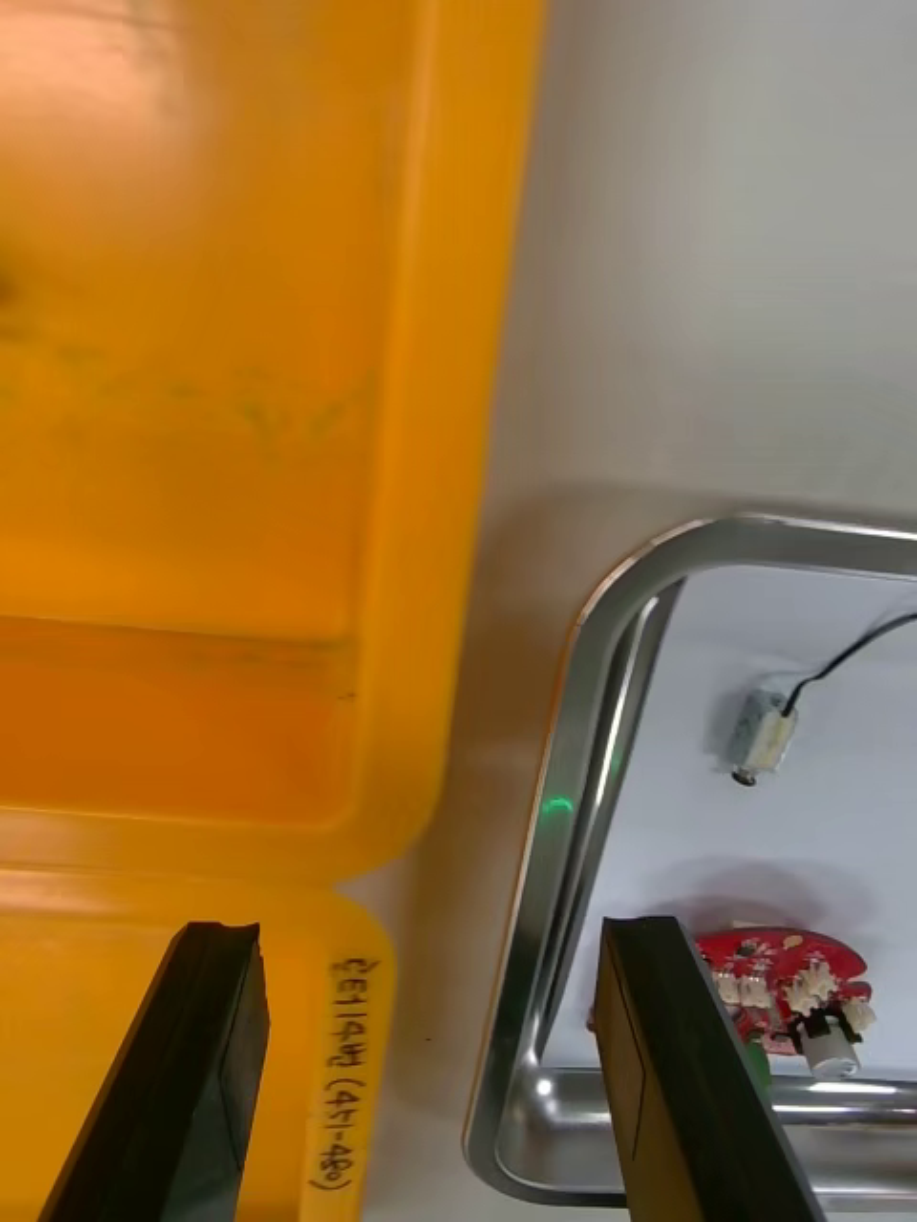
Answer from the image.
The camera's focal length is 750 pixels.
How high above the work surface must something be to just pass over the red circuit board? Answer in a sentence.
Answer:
It reaches 16 mm.
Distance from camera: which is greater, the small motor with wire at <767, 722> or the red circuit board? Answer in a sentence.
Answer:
The red circuit board is further away.
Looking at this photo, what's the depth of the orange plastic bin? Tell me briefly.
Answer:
Roughly 163 mm from the viewpoint.
